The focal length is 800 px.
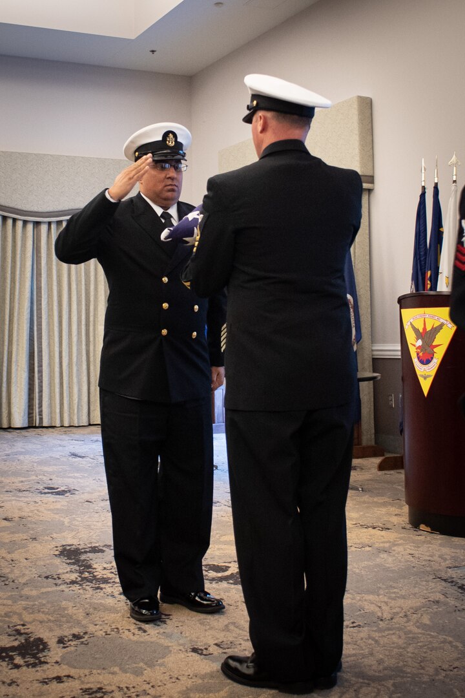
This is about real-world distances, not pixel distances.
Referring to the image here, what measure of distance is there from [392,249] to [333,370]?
4316mm

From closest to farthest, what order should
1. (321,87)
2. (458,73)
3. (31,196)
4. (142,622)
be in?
1. (142,622)
2. (458,73)
3. (321,87)
4. (31,196)

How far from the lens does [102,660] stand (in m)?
2.14

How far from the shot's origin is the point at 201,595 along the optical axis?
2594 mm

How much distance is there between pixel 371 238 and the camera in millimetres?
6320

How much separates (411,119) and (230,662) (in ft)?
15.4

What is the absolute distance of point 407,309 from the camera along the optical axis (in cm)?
374

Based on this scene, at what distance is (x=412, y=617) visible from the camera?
2498mm

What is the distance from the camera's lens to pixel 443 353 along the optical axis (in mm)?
3549

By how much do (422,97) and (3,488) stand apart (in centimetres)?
389

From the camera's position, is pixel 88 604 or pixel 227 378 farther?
pixel 88 604

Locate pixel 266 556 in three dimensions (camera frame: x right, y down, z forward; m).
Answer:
(0.08, 0.50, 1.93)

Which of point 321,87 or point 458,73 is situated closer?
point 458,73

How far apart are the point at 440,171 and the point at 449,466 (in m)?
2.73

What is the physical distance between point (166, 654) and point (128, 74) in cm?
755

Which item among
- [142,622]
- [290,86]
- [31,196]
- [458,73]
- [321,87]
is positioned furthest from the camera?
[31,196]

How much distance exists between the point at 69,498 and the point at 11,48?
17.2 feet

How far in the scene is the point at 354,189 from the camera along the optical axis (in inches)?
80.8

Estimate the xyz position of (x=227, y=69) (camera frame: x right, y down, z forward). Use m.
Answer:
(-0.06, -2.86, 8.20)

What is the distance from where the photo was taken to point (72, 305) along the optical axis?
27.1 ft

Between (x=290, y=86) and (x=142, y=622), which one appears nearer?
(x=290, y=86)

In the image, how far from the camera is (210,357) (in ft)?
9.14

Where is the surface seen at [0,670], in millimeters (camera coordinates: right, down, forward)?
(-601, 832, 2076)
